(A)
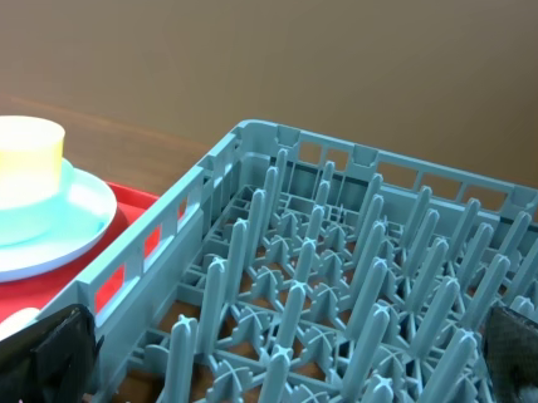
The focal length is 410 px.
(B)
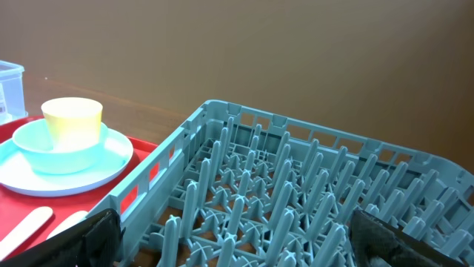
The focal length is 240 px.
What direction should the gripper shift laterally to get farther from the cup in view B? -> right
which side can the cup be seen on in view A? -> left
